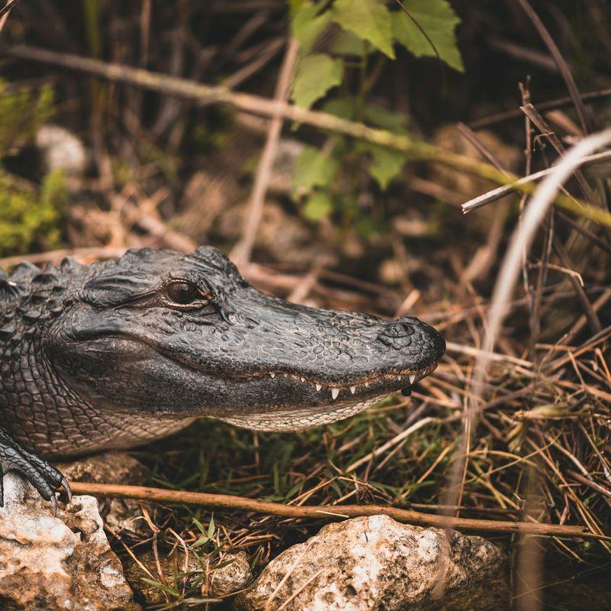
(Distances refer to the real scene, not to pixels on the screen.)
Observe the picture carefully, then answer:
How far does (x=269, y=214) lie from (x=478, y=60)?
6.54 ft

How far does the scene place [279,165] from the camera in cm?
475

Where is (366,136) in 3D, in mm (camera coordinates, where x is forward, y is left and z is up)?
(3746, -374, 1028)

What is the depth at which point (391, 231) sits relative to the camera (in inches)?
177

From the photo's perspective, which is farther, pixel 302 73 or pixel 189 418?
pixel 302 73

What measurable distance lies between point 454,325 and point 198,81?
2873 mm

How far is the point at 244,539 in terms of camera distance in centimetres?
234

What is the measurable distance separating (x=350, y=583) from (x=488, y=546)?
1.88 feet

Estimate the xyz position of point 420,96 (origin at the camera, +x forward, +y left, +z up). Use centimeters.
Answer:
(495, -92, 168)

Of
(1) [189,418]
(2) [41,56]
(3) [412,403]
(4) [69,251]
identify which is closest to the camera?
(1) [189,418]

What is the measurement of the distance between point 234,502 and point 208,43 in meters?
4.19

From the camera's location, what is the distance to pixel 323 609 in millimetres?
2006

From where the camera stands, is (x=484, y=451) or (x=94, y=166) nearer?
(x=484, y=451)

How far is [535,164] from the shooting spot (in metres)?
3.86

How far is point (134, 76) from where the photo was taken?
15.5ft

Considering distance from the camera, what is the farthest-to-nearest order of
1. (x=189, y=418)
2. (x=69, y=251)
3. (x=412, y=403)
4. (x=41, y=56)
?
(x=41, y=56) > (x=69, y=251) > (x=412, y=403) > (x=189, y=418)

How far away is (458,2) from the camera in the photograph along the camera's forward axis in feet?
14.1

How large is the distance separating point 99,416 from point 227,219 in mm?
2407

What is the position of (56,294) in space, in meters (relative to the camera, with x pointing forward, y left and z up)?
(2.67, 1.08, 0.05)

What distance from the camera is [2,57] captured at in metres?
4.75

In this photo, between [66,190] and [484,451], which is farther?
[66,190]

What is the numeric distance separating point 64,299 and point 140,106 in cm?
298

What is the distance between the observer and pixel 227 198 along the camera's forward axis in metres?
4.74
